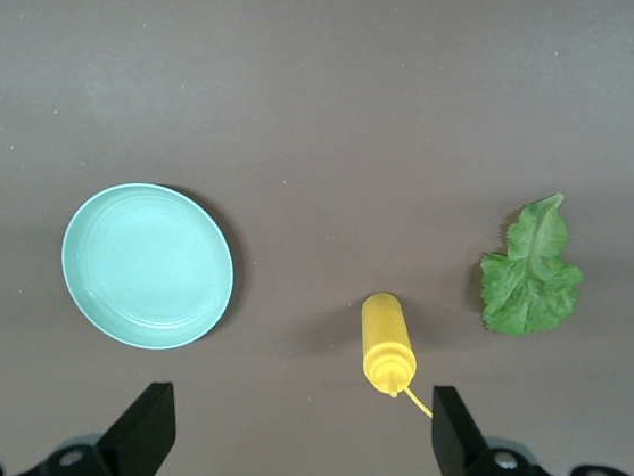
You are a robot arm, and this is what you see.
The range from the camera to the surface at (444,335) is 0.528 m.
The distance from the surface at (146,461) to the surface at (40,386) is 0.570 m.
Relative to the camera, the surface at (2,104) sits at a depth of 0.504 m.
